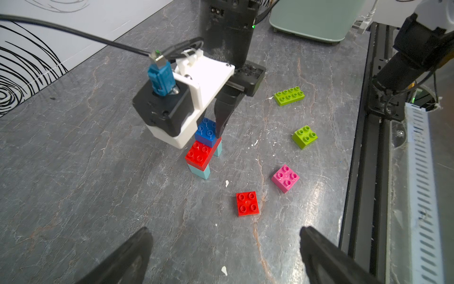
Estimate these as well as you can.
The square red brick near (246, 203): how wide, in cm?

About 3.2 cm.

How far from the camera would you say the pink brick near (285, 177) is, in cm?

Depth: 26.6 cm.

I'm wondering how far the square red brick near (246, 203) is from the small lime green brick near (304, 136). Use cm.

Estimated: 16.2 cm.

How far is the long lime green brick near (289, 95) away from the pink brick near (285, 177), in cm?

It comes to 19.3 cm.

